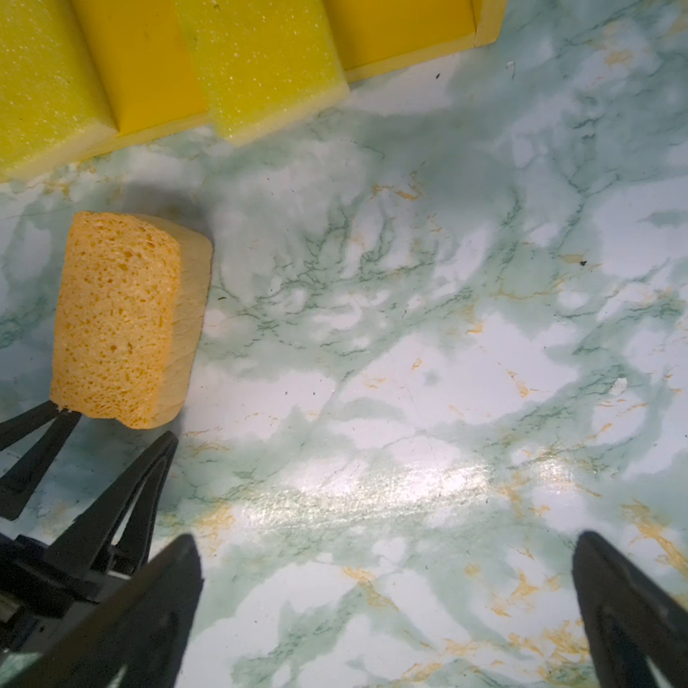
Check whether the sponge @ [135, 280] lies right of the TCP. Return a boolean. False
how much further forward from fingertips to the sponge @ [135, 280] 5.5 in.
